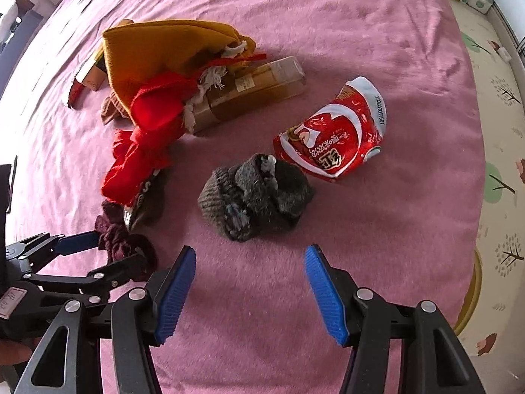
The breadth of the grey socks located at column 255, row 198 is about 1.9 in.
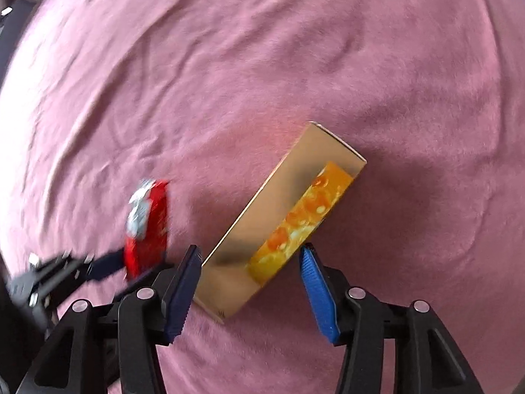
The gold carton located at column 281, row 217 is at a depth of 4.6 in.
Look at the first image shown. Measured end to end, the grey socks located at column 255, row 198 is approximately 2.8 in.
